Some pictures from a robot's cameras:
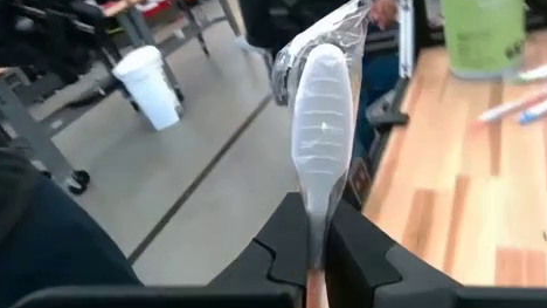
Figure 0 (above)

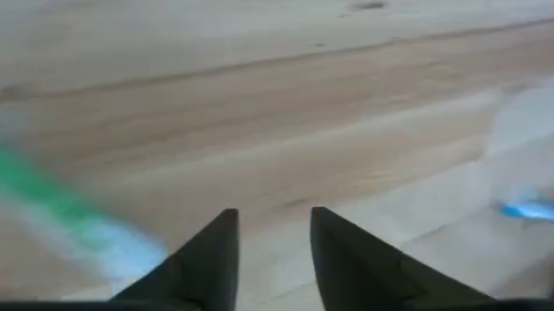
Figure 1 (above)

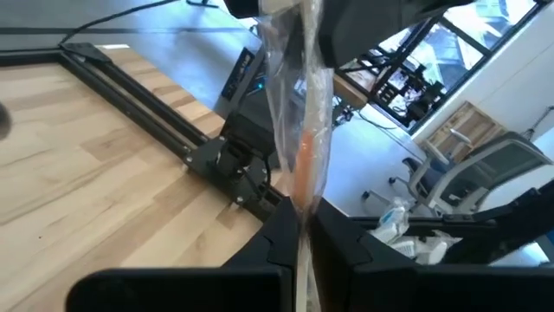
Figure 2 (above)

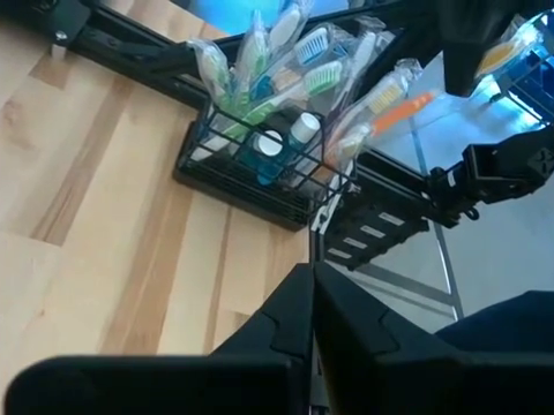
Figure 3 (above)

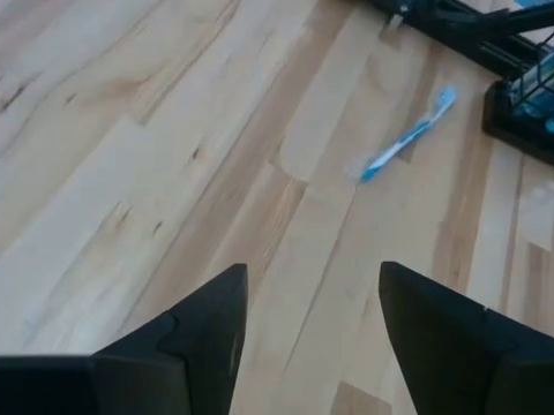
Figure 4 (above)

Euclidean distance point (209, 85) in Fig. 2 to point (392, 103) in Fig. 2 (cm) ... 156.2
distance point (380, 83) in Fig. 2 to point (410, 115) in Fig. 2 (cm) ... 31.8
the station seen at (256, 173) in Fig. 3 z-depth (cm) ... 38.5
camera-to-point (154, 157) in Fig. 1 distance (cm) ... 12.8
